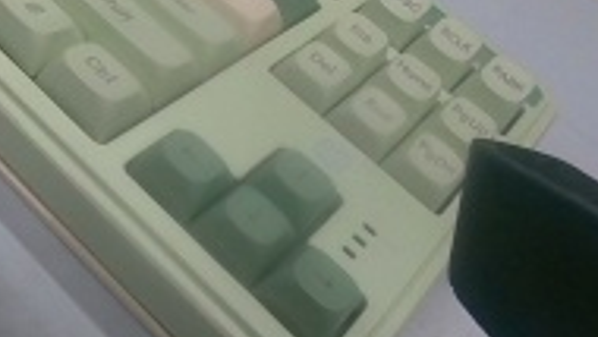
Prompt: Measure the point at column 269, row 11 to the point at column 48, row 111, straight line. Report lengths in mm. Tell me briefly.
Response: I'd say 73 millimetres.

Prompt: For this image, determine the depth of the point at column 42, row 203. Report lengths in mm. Tell me briefly.
Response: Around 148 millimetres.

Prompt: whats closer to the camera the point at column 583, row 196 or the point at column 404, row 253
Tell me briefly.
Response: That's the point at column 583, row 196.

Prompt: Please identify which of the point at column 269, row 11 and the point at column 552, row 111 is nearest the camera. Tell me briefly.
Response: It's the point at column 269, row 11.

